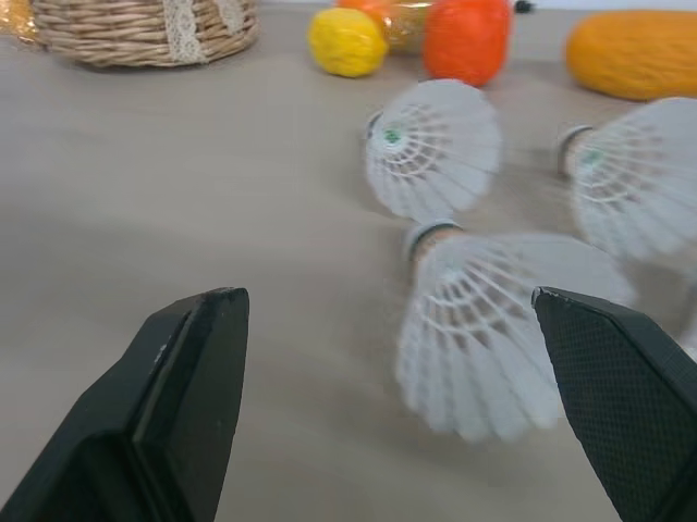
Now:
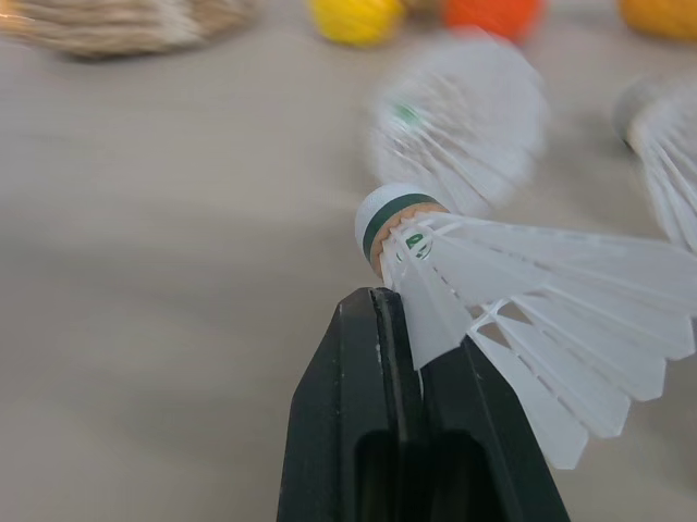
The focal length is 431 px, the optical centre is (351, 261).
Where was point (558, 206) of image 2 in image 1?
[507, 213]
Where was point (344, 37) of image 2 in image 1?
[335, 67]
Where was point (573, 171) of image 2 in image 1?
[521, 187]
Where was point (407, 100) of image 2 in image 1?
[391, 122]
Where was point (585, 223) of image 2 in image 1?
[527, 226]
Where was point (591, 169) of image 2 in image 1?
[535, 186]
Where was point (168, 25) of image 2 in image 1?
[174, 43]
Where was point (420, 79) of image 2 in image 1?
[403, 106]
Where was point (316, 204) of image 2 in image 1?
[311, 203]
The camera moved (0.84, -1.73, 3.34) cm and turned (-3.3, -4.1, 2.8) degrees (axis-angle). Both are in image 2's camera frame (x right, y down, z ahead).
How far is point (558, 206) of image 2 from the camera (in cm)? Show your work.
Same point in image 1: (507, 213)
Lens distortion: small
With the camera's turn undone = (507, 213) rotated by (3.3, 4.1, -2.8) degrees = (541, 177)
Disparity in y = 177 - 206 = -29 px
Pixels from centre = 177 - 261 = -84 px
Depth = (focal length * move down - pixels from centre * move ahead) / disparity = (431 * (-1.73) - (-84) * 3.34) / (-29) = (-745.63 - (-280.56)) / (-29) = -465.07 / (-29) = 16.0 cm
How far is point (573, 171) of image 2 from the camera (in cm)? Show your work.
Same point in image 1: (521, 187)
Lens distortion: small
With the camera's turn undone = (521, 187) rotated by (3.3, 4.1, -2.8) degrees = (555, 149)
Disparity in y = 149 - 171 = -22 px
Pixels from centre = 149 - 261 = -112 px
Depth = (focal length * move down - pixels from centre * move ahead) / disparity = (431 * (-1.73) - (-112) * 3.34) / (-22) = (-745.63 - (-374.08)) / (-22) = -371.55 / (-22) = 16.9 cm
